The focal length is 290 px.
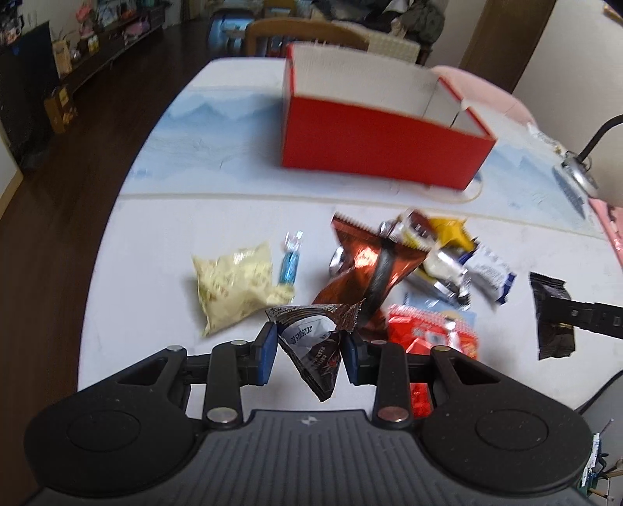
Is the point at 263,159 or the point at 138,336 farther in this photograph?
the point at 263,159

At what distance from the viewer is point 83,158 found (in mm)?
1296

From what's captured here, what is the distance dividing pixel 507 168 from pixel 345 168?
39.6 centimetres

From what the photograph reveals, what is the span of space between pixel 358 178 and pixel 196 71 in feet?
8.20

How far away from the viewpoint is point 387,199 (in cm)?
35.5

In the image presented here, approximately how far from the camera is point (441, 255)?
292 mm

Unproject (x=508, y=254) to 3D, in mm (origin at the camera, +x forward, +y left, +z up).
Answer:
(344, -286, 7)

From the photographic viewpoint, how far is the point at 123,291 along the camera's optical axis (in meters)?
0.24

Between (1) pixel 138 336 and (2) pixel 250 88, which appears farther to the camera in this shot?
(2) pixel 250 88

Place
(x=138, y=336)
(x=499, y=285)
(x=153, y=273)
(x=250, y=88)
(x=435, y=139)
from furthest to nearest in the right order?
(x=250, y=88) → (x=435, y=139) → (x=499, y=285) → (x=153, y=273) → (x=138, y=336)

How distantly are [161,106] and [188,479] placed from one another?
7.222 ft

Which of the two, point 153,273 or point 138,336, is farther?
point 153,273

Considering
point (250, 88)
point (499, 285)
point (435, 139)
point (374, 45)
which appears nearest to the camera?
point (499, 285)

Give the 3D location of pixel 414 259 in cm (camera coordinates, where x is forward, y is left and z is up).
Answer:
(23.4, -9.0, 0.0)

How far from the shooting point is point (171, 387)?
0.07 metres

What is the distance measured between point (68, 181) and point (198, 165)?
4.984 feet

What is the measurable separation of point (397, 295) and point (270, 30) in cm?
100.6

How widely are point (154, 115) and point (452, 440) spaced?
2.12m

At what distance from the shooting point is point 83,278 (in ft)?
3.15

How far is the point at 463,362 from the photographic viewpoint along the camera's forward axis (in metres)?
0.08

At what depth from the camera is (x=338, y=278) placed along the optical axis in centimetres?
23.0

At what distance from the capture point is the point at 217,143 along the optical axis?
0.37m

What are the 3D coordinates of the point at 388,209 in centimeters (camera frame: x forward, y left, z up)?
(34.5, -9.9, 6.1)
